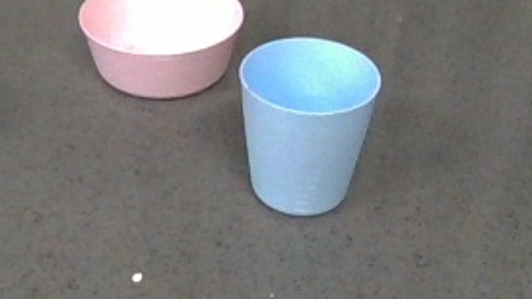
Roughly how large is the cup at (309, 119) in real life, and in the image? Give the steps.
Physical span ≈ 10.3 cm
Opposite edges: (309, 37), (309, 214)
Span in the image = 214 - 37 = 177 px
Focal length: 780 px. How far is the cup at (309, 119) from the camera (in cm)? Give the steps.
Distance from the camera = focal length × physical span / span in the image = 780 × 10.3 / 177 = 45.4 cm
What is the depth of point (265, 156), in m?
0.430
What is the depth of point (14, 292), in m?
0.400
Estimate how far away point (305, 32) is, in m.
0.635
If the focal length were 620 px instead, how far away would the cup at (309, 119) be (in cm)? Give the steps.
Distance from the camera = focal length × physical span / span in the image = 620 × 10.3 / 177 = 36.1 cm
